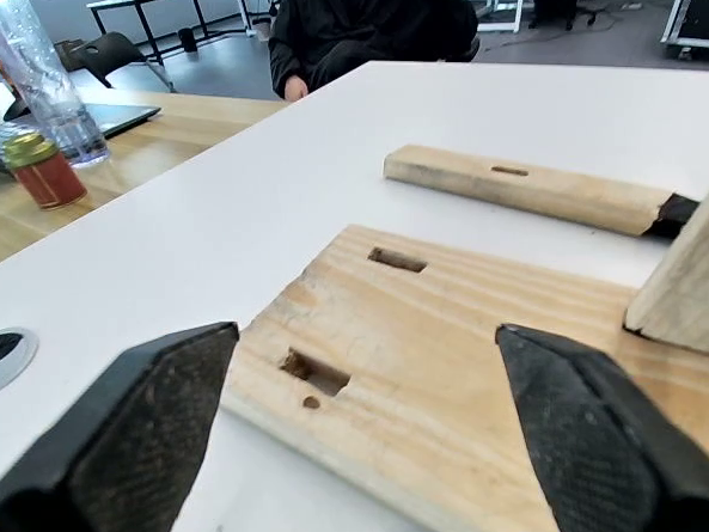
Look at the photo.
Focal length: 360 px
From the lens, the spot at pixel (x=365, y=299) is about 7 inches away.
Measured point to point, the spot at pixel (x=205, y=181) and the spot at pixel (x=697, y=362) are 15 inches apart.
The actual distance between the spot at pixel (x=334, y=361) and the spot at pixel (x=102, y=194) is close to 15 inches.
